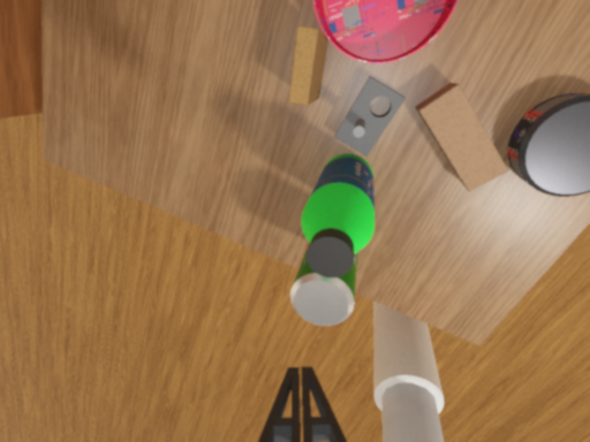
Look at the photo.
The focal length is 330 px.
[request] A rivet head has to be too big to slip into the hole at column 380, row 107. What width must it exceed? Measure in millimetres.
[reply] 19mm
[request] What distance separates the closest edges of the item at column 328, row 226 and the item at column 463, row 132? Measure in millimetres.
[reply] 65mm
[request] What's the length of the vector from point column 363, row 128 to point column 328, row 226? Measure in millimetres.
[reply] 99mm
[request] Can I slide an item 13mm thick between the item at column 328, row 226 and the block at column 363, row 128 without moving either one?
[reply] No
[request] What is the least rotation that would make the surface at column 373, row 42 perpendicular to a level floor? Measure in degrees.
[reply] 90 degrees
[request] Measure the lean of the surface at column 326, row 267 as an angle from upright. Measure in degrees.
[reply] 90 degrees
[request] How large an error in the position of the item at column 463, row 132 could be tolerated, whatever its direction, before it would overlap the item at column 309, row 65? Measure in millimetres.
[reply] 92mm
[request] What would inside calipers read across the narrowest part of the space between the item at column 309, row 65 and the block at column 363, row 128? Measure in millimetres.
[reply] 32mm
